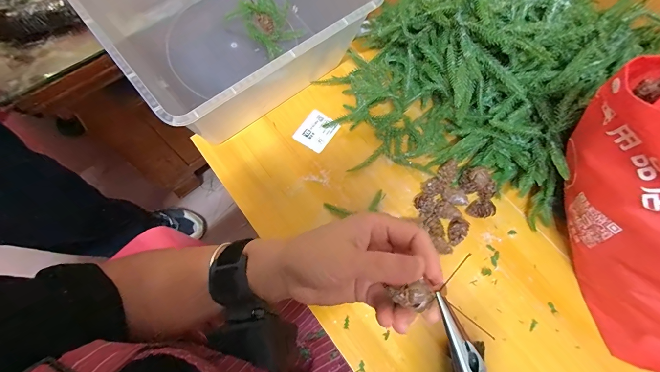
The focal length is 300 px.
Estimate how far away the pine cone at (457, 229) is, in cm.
38.7
